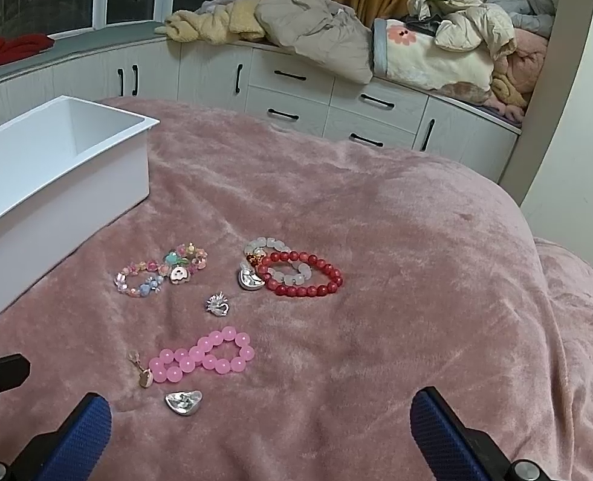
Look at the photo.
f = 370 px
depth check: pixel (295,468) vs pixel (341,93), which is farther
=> pixel (341,93)
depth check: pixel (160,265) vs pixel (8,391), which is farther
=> pixel (160,265)
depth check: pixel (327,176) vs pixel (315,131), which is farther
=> pixel (315,131)
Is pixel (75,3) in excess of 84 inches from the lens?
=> no
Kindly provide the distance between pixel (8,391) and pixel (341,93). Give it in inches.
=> 54.2 inches
